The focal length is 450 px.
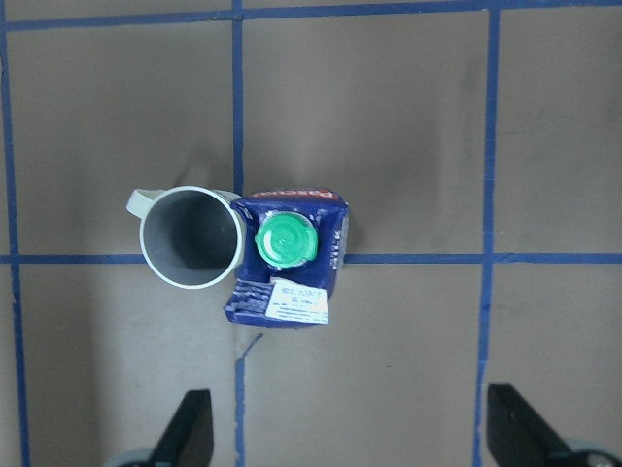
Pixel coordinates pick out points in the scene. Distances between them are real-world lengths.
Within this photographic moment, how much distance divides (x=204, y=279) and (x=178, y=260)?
40 millimetres

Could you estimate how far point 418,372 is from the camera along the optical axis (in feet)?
1.492

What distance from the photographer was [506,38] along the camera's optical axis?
420mm

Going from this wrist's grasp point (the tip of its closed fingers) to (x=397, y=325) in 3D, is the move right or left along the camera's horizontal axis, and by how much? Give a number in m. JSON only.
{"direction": "right", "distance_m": 0.070}

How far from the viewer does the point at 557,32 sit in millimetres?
416

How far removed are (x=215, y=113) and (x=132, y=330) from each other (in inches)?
9.50

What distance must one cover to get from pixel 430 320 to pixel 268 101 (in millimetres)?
269

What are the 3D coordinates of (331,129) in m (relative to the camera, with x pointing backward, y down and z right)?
(-0.439, -0.098, 0.015)

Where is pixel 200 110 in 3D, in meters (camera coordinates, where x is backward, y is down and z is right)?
(-0.446, -0.119, -0.115)

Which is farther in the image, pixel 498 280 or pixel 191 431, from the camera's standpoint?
pixel 498 280

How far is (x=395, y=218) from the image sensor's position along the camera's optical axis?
443mm

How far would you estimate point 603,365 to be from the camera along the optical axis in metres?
0.442

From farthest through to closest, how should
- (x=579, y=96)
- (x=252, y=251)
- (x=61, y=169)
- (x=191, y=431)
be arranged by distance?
(x=61, y=169)
(x=579, y=96)
(x=252, y=251)
(x=191, y=431)

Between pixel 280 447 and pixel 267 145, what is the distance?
12.33 inches

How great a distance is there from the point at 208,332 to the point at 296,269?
24.4cm

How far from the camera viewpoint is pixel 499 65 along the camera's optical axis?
422 millimetres

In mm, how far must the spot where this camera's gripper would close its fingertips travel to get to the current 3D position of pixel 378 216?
297

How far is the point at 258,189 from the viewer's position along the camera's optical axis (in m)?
0.449

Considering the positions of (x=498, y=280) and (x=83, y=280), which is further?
(x=83, y=280)

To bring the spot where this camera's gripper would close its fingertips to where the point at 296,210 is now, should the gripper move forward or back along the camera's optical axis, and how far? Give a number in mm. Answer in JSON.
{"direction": "forward", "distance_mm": 102}

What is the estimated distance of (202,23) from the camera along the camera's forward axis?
0.438 metres

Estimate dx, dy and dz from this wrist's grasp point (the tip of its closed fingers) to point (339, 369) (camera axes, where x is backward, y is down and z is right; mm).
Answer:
(-301, 82, 13)

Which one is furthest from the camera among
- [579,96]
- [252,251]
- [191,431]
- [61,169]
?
[61,169]

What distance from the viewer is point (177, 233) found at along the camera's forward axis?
421 millimetres

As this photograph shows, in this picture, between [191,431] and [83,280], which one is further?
[83,280]

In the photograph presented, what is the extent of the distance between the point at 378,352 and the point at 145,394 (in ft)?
0.825

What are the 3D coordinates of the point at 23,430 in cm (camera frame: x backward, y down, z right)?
(-49.1, 22.0, -32.3)
